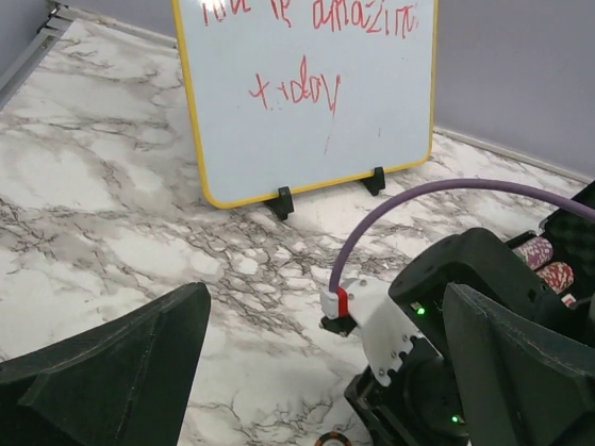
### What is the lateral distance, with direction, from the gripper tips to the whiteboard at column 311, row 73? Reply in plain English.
Maybe 3.0 centimeters left.

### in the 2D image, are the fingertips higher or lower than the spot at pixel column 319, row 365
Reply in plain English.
In the 2D image, the fingertips appear higher than the spot at pixel column 319, row 365.

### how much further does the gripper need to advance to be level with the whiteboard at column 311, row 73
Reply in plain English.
Estimated 37.1 centimeters.

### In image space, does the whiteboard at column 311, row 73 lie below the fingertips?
No.

